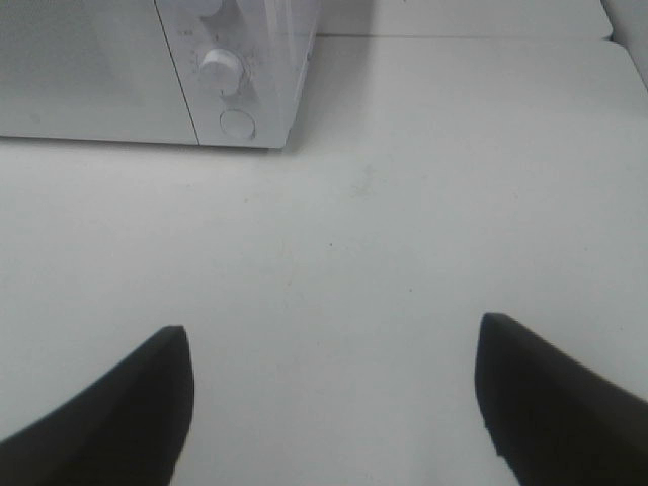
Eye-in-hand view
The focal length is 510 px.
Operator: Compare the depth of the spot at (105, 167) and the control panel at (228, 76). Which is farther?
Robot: The spot at (105, 167) is further.
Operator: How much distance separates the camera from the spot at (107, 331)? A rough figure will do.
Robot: 41 centimetres from the camera.
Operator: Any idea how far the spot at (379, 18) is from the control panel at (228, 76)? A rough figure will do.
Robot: 36 centimetres
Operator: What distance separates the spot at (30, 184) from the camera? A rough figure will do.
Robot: Somewhere near 51 centimetres.
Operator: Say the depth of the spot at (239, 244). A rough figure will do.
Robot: The depth is 46 centimetres.
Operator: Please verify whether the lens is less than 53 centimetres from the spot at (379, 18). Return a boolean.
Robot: false
